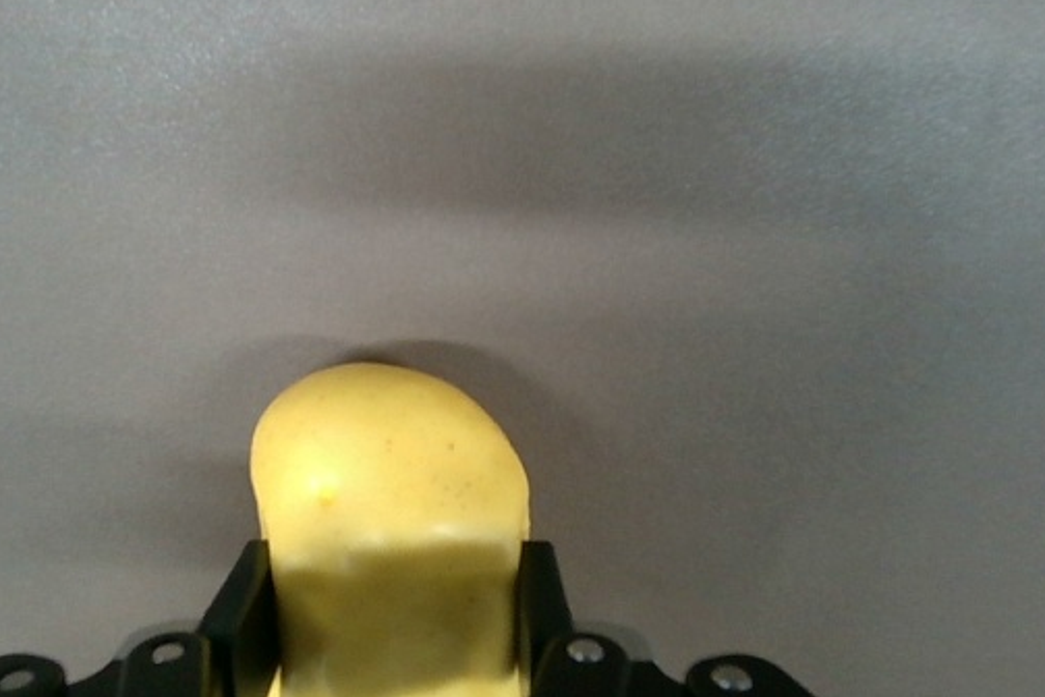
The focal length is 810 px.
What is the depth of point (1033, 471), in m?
0.165
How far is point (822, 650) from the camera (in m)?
0.176
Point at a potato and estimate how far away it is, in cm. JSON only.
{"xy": [388, 484], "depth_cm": 12.9}
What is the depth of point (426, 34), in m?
0.143
